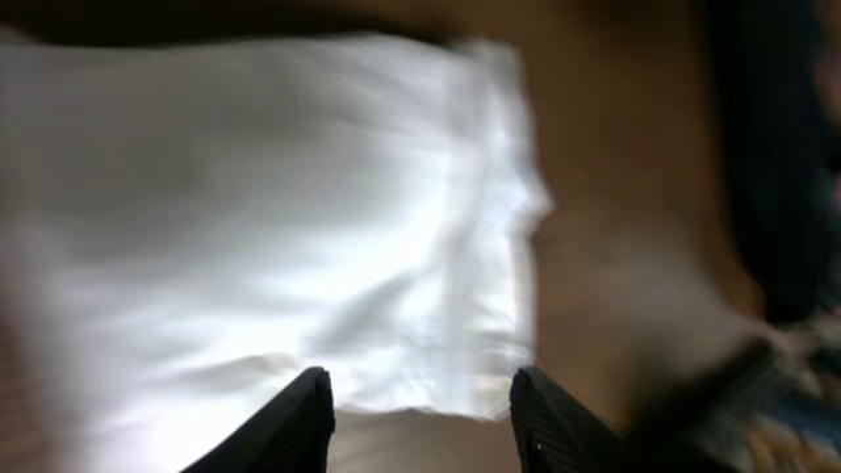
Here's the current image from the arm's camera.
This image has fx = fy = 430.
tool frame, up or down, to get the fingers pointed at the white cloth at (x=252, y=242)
Go down.
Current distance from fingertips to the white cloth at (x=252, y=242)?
It measures 141mm.
